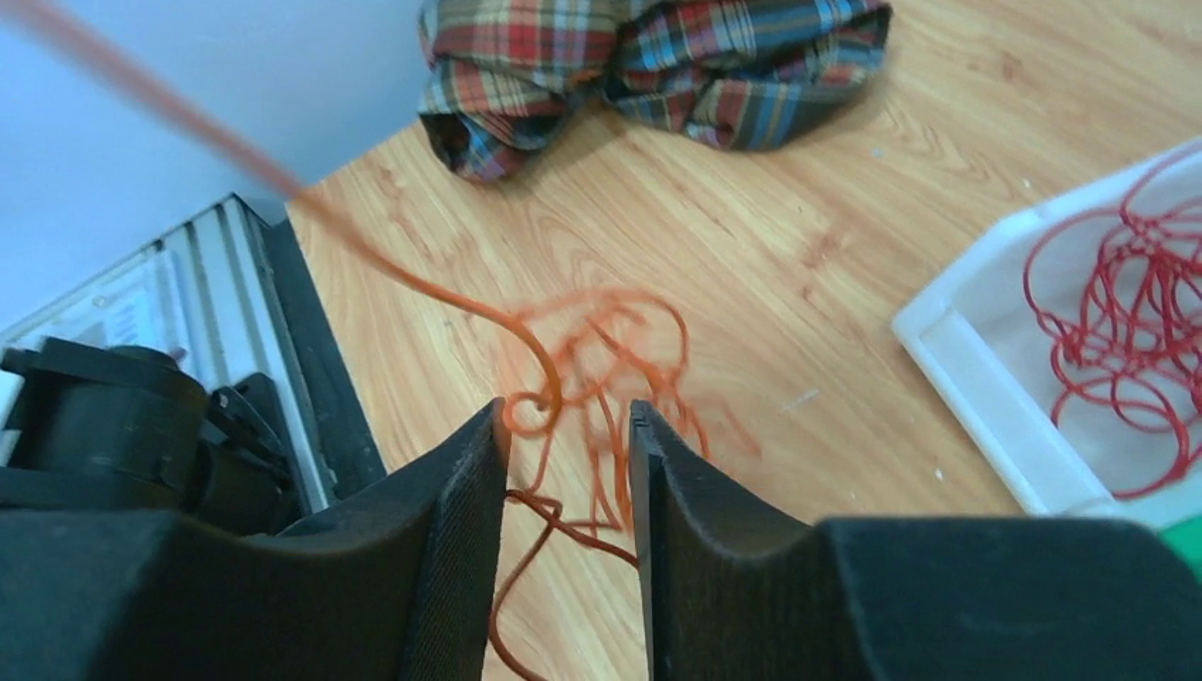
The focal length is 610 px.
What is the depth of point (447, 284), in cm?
41.6
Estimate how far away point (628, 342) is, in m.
0.356
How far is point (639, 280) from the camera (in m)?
0.376
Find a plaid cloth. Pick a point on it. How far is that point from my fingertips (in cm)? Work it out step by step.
Where the fingertips would meet: at (570, 417), depth ≈ 14.9 cm
Plaid cloth: at (732, 71), depth ≈ 39.6 cm
Forward = object depth - fingertip depth = 39.6 - 14.9 = 24.7 cm
Right of the fingertips ≈ 9.5 cm
Down from the fingertips ≈ -19.2 cm
Distance = √(forward² + right² + down²) = √(24.7² + 9.5² + (-19.2)²) = 32.7 cm
